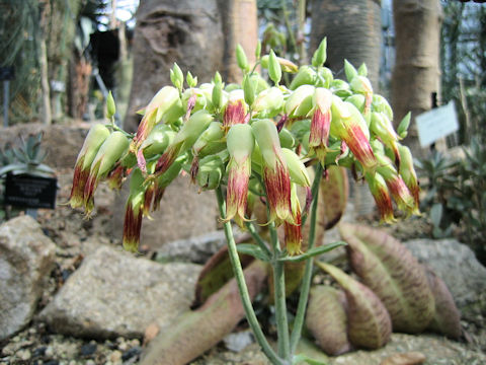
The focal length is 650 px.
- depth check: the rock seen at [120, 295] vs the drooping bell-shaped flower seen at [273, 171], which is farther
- The rock
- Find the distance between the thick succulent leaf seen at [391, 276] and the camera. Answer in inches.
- 20.2 in
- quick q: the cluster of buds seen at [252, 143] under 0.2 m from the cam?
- No
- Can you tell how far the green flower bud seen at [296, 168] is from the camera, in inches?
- 11.9 in
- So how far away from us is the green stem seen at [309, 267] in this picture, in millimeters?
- 371 mm
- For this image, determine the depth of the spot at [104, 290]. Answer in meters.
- 0.551 m
